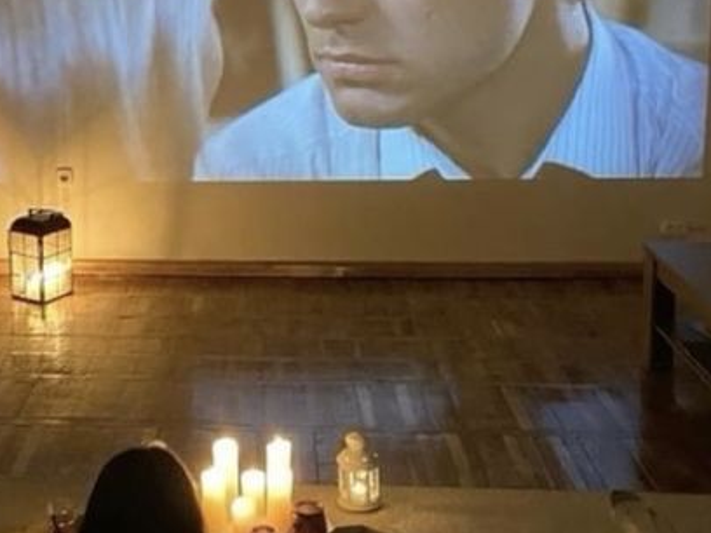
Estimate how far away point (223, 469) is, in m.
2.861
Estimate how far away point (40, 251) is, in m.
4.879
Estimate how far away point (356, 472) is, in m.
3.031
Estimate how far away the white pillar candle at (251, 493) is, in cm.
286.3
